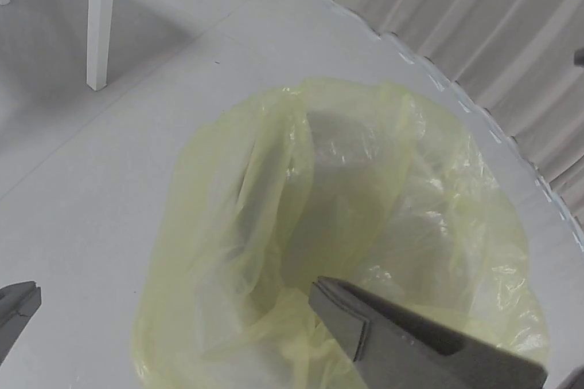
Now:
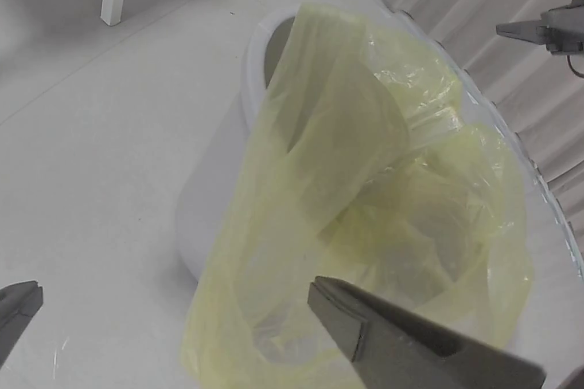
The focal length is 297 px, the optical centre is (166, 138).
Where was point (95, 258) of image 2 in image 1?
[95, 332]
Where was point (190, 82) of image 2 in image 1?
[179, 144]
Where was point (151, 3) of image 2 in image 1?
[136, 61]
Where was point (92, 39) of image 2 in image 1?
[80, 105]
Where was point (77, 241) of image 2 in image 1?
[77, 316]
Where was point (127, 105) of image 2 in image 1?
[117, 175]
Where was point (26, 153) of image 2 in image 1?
[22, 232]
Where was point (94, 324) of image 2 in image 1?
out of view
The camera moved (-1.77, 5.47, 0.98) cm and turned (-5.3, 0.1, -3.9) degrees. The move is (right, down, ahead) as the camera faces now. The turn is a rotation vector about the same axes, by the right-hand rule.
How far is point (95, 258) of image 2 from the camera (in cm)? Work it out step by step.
Same point in image 1: (95, 332)
Lens distortion: too large to triangulate
Estimated depth ≈ 30.2 cm
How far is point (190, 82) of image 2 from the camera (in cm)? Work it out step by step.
Same point in image 1: (179, 144)
Lens distortion: small
Without the rotation = (179, 144) rotated by (5.3, -0.1, 3.9) degrees = (179, 117)
Disparity in y = 117 - 82 = 35 px
Pixels from centre = 117 - 138 = -21 px
Depth = (focal length · move down - pixels from centre · move ahead) / disparity = (297 · 5.47 - (-21) · 0.98) / 35 = (1624.59 - (-20.58)) / 35 = 1645.17 / 35 = 47.0 cm
